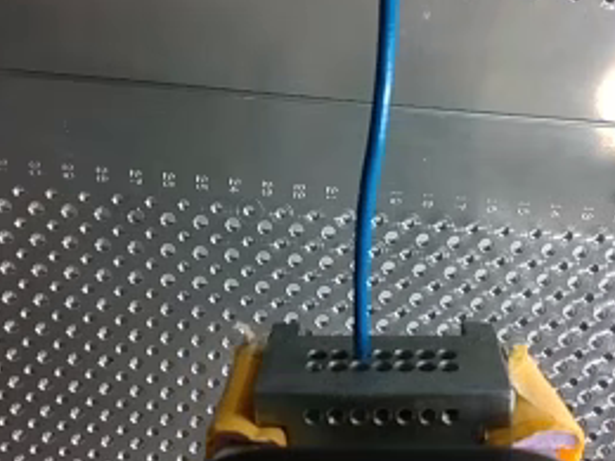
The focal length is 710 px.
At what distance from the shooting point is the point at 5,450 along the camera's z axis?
1.662ft

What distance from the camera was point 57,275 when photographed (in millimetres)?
469

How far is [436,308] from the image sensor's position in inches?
17.91

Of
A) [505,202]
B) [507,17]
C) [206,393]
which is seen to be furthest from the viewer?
[206,393]

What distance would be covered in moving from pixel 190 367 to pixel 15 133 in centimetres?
17.9

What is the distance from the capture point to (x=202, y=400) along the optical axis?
48.4cm

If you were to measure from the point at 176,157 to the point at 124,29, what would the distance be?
0.08 metres

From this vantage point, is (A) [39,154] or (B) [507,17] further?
(A) [39,154]

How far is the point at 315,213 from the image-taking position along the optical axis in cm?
44.7

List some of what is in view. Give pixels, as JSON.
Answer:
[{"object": "blue cable", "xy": [374, 145]}]

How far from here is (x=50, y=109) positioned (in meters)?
0.44

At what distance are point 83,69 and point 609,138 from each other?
1.026ft

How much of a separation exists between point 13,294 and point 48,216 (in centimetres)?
6.1

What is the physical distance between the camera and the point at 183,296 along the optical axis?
0.47 meters

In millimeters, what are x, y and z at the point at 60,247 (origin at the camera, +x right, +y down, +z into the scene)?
(-154, 11, 464)

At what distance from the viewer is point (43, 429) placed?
1.632ft

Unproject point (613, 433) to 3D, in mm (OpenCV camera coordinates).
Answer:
(210, 139, 468)

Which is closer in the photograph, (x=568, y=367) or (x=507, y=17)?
(x=507, y=17)
